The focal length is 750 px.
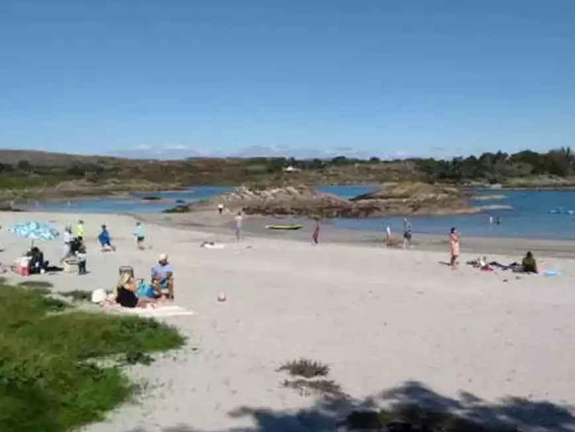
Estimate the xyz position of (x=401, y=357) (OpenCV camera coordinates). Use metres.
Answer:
(1.71, 2.12, 11.13)

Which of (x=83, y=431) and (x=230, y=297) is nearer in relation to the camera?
(x=83, y=431)

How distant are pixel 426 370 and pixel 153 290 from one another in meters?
7.73

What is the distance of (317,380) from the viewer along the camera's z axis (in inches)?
382

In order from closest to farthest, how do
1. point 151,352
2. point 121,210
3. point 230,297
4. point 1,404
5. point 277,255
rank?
point 1,404, point 151,352, point 230,297, point 277,255, point 121,210

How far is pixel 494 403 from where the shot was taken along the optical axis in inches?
343

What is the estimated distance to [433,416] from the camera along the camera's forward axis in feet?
26.7

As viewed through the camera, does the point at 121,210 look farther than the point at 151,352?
Yes

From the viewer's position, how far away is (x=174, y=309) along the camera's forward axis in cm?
1505

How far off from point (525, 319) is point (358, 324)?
3.27 metres

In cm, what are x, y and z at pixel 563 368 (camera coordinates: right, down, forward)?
(391, 216, 1037)

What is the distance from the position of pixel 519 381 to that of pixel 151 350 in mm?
5327

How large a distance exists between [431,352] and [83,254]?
1287 centimetres

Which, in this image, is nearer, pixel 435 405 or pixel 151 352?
pixel 435 405

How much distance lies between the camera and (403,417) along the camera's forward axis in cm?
809

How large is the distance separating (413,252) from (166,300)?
1576 cm

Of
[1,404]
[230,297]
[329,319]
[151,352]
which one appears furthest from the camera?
[230,297]

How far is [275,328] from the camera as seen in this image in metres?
13.5

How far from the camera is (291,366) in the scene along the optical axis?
1037 centimetres

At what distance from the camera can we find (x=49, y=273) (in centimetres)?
2143

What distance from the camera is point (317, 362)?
10.6 m

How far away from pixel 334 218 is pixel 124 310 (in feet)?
150

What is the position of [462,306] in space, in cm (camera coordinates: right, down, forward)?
(375, 194, 1584)
